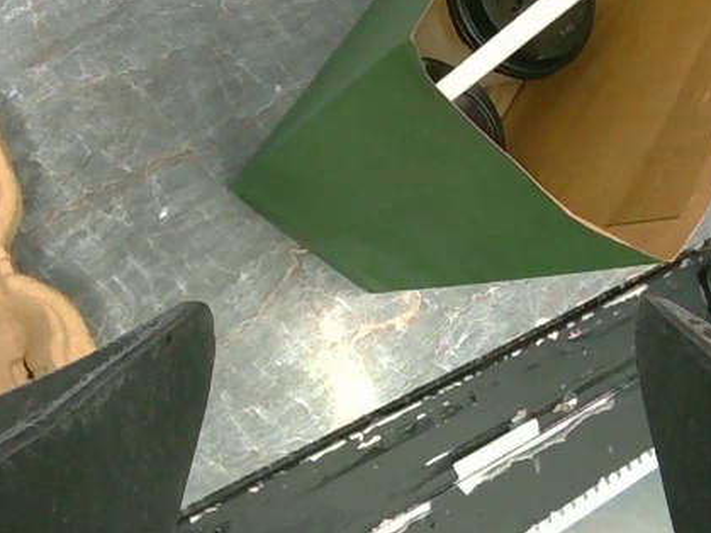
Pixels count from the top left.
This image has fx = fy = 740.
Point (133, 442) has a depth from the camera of 4.5 in.
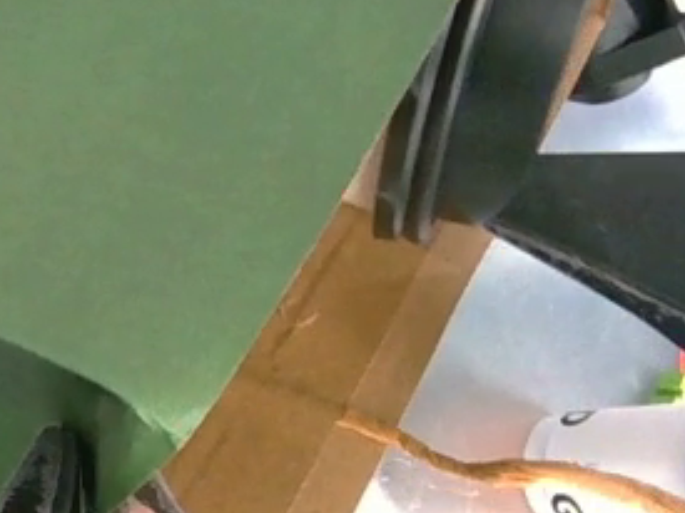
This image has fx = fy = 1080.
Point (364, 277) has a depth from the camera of 9.8 in.
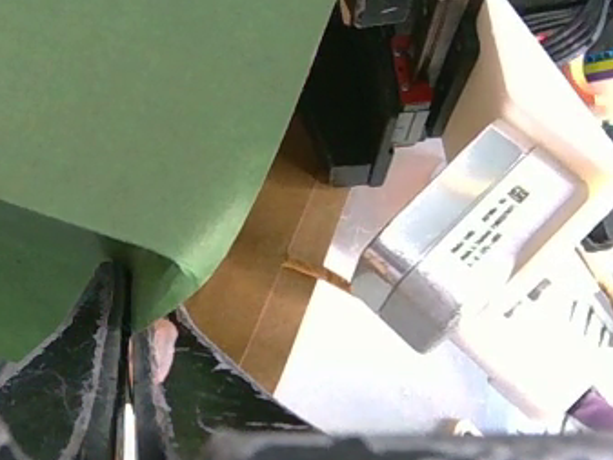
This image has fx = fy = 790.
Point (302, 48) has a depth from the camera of 5.0 in.
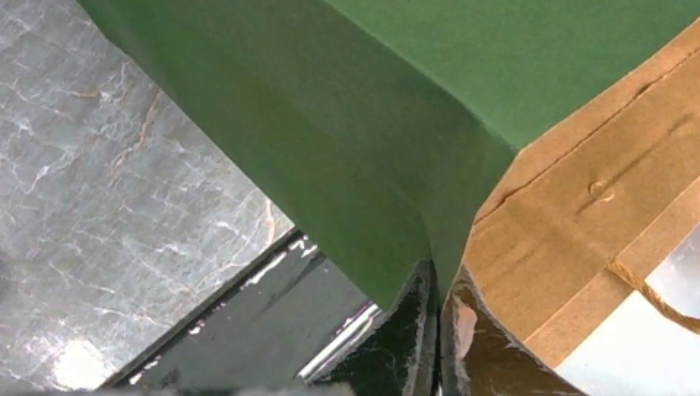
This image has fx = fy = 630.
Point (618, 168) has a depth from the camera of 8.7 in.
